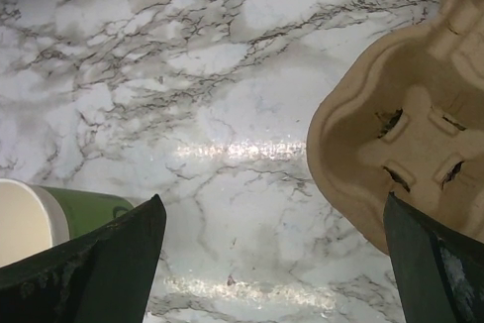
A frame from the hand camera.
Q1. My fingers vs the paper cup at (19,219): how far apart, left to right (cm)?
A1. Left 18.2 cm.

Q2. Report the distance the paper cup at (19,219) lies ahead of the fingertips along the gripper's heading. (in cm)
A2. 6.0 cm.

